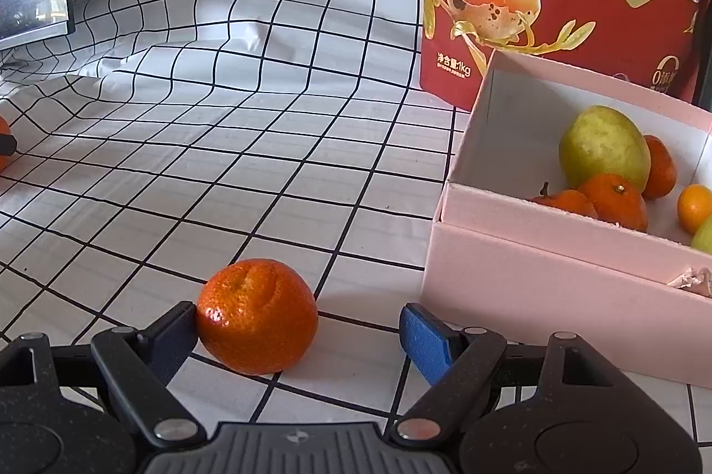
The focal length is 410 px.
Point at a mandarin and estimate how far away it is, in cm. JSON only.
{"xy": [257, 314], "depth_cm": 12.2}
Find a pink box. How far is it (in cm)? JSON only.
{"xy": [569, 275], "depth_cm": 12.1}
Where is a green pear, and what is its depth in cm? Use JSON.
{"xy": [603, 145], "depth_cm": 18.2}
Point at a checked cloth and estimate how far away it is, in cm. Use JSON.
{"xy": [210, 149], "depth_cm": 30.5}
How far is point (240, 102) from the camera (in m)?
0.375
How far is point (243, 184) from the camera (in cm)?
26.2
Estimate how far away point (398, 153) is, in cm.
27.9
